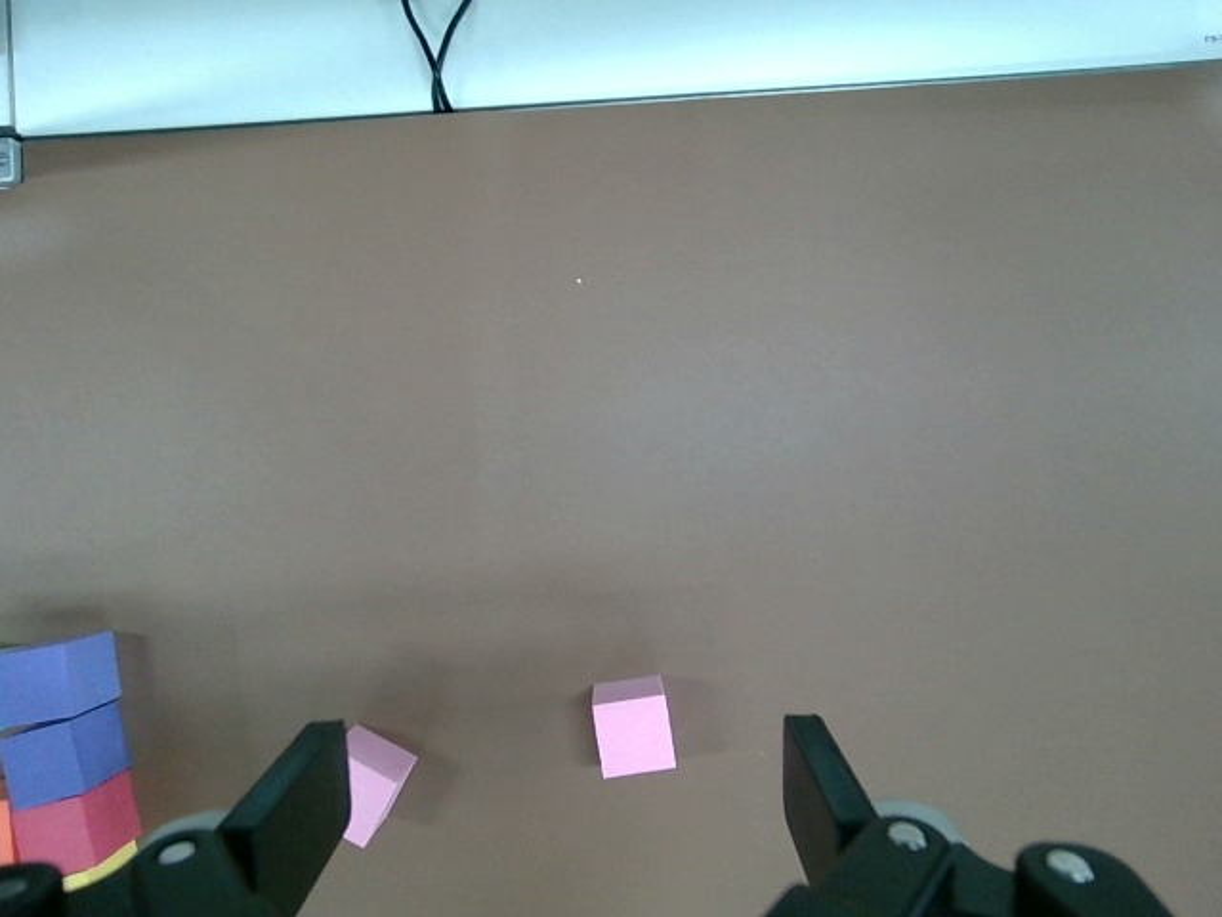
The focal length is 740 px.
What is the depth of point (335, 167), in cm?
67.5
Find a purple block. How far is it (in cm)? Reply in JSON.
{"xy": [631, 707], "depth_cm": 59.7}
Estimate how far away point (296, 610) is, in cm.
66.3
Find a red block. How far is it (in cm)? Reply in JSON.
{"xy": [73, 831], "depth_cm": 60.4}
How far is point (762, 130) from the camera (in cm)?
67.0
